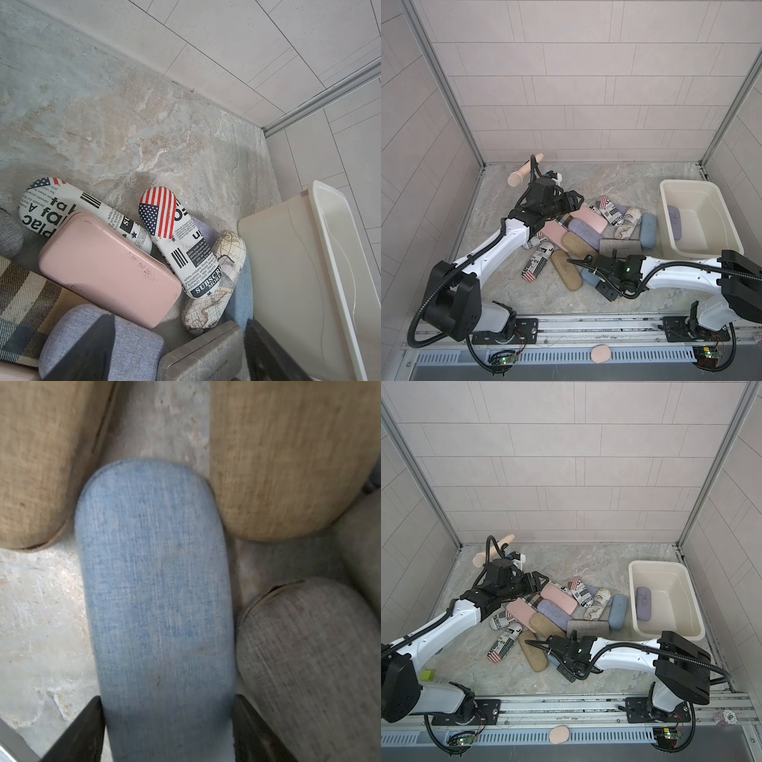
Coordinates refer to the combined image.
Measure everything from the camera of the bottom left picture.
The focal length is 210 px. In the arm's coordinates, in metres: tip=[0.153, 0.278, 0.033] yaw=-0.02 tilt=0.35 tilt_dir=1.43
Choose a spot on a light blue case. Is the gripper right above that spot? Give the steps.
Light blue case: at (153, 579)
Where the gripper would land: (166, 704)
Error right in the picture ≈ -0.005 m
Error up in the picture ≈ 0.054 m
Picture right, in the arm's axes = (cos(yaw), sin(yaw)) = (cos(-0.02), sin(-0.02)) = (1.000, -0.020)
Picture up, in the arm's axes = (-sin(yaw), cos(yaw)) = (0.020, 1.000)
Move = error right · picture right + error up · picture up = -0.005 · (1.000, -0.020) + 0.054 · (0.020, 1.000) = (-0.004, 0.054) m
Target = tip + move = (0.153, 0.278) + (-0.004, 0.054) = (0.149, 0.332) m
Distance to move = √((-0.004)² + 0.054²) = 0.054 m
Lined up (within 0.02 m)? 0.054 ≥ 0.02, so no
